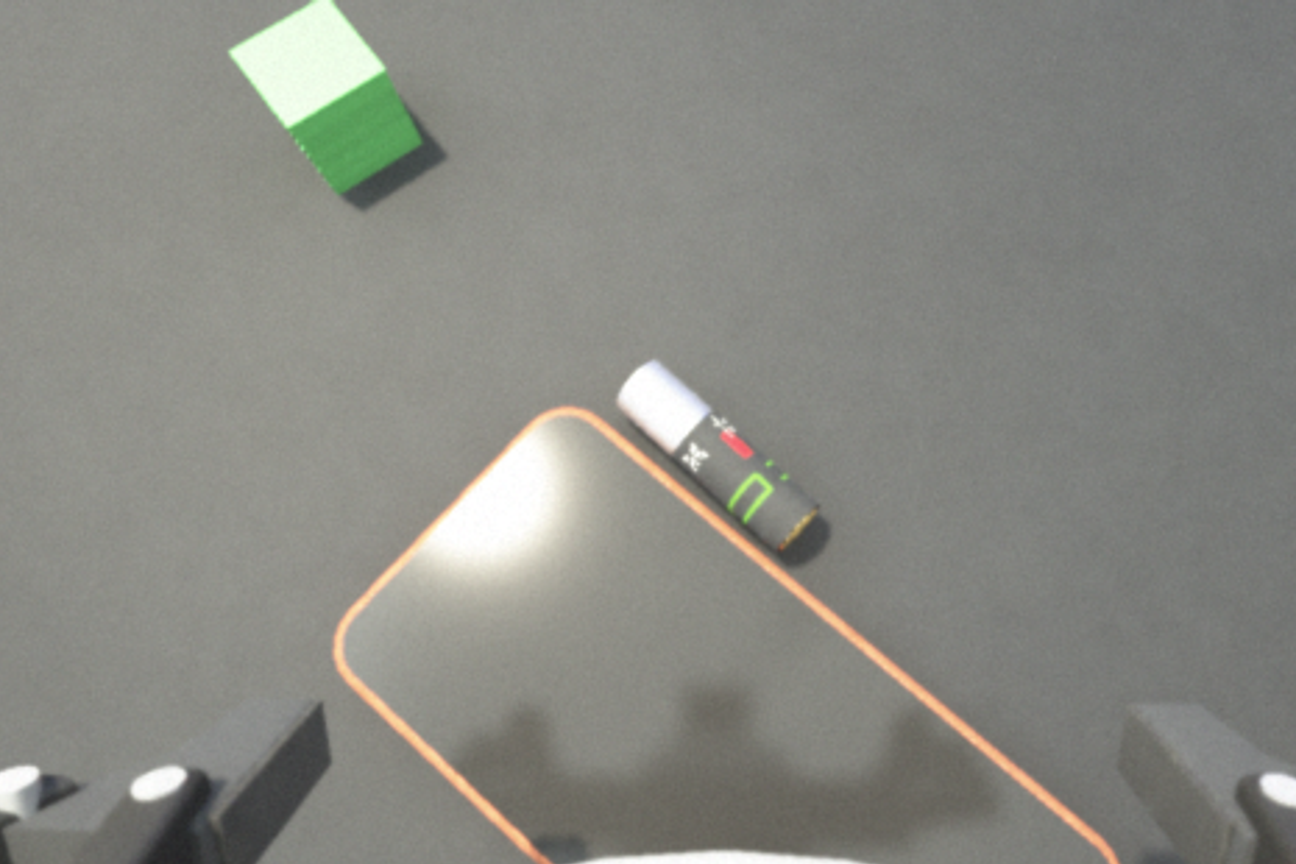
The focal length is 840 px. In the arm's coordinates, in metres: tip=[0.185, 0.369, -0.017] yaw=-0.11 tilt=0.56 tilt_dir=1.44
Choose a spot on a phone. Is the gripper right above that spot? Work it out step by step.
Phone: pixel (684, 695)
Where the gripper would land: (722, 725)
Offset right in the image ≈ -0.009 m
Offset up in the image ≈ 0.006 m
Image right, in the arm's axes = (cos(yaw), sin(yaw)) = (cos(-0.11), sin(-0.11)) = (0.994, -0.110)
Image up, in the arm's axes = (-sin(yaw), cos(yaw)) = (0.110, 0.994)
Move = offset right × image right + offset up × image up = -0.009 × (0.994, -0.110) + 0.006 × (0.110, 0.994) = (-0.008, 0.007) m
Target = tip + move = (0.185, 0.369) + (-0.008, 0.007) = (0.177, 0.376) m
Length of the move = √((-0.008)² + 0.007²) = 0.011 m
Lined up (within 0.02 m)? 0.011 < 0.02, so yes
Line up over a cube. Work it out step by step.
Cube: pixel (330, 93)
Where the gripper would land: (722, 725)
Offset right in the image ≈ -0.091 m
Offset up in the image ≈ 0.139 m
Image right, in the arm's axes = (cos(yaw), sin(yaw)) = (cos(-0.11), sin(-0.11)) = (0.994, -0.110)
Image up, in the arm's axes = (-sin(yaw), cos(yaw)) = (0.110, 0.994)
Move = offset right × image right + offset up × image up = -0.091 × (0.994, -0.110) + 0.139 × (0.110, 0.994) = (-0.075, 0.148) m
Target = tip + move = (0.185, 0.369) + (-0.075, 0.148) = (0.110, 0.517) m
Length of the move = √((-0.075)² + 0.148²) = 0.166 m
Already lined up (within 0.02 m)? 0.166 ≥ 0.02, so no
